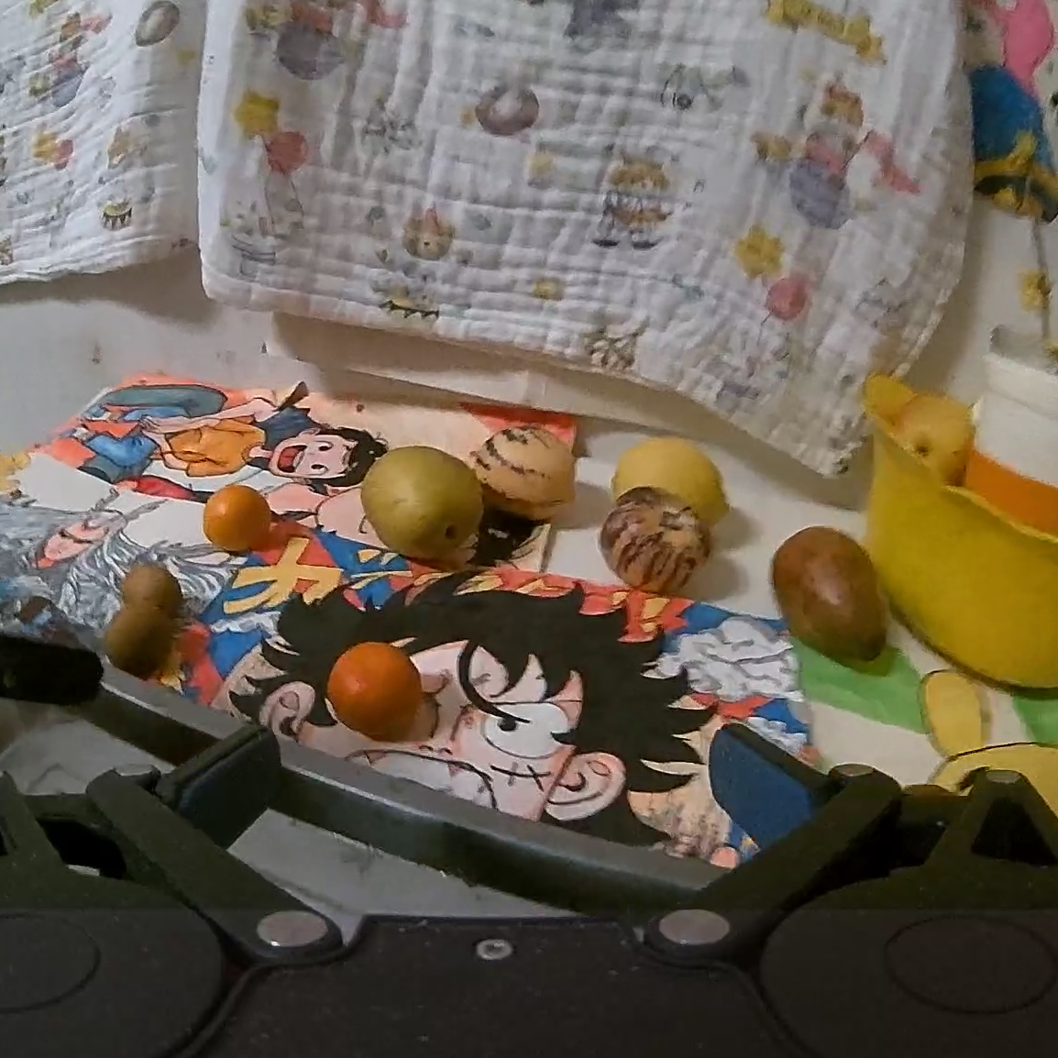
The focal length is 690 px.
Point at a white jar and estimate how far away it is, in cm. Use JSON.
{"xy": [1044, 424], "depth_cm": 23.3}
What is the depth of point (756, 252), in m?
0.337
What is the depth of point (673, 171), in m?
0.329
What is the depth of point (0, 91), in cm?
37.1
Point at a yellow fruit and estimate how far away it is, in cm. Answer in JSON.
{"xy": [672, 466], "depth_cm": 35.1}
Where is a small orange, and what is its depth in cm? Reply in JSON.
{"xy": [377, 693], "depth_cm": 23.3}
